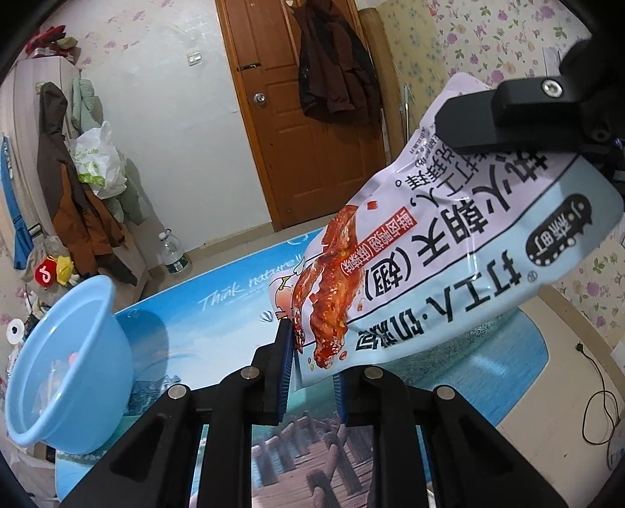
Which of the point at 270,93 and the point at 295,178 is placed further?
the point at 295,178

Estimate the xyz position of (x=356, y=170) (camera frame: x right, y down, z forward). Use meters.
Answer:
(0.310, -0.662, 1.572)

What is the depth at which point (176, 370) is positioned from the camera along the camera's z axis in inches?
8.13

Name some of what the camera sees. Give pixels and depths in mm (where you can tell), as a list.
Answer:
- picture-printed table (219,313): 272 mm
- printed snack packet (449,258): 59 mm
- wooden door (309,117): 1299 mm
- light blue basin (66,371)

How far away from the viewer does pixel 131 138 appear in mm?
1011

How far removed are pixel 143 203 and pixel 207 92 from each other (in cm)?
75.3

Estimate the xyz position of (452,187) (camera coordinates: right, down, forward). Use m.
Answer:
(0.044, -0.024, 0.062)

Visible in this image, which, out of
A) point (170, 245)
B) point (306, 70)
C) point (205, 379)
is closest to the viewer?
point (205, 379)

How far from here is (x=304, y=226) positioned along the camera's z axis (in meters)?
1.633

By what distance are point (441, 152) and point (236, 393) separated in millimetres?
102

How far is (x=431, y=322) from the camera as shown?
62mm

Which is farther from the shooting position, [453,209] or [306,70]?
[306,70]

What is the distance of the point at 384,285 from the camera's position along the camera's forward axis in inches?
2.92

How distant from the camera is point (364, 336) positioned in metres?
0.077

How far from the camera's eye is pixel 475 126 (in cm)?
4.6

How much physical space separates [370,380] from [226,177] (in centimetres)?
152.6

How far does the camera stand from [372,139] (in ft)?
4.837

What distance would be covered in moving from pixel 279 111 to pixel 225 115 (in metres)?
0.327
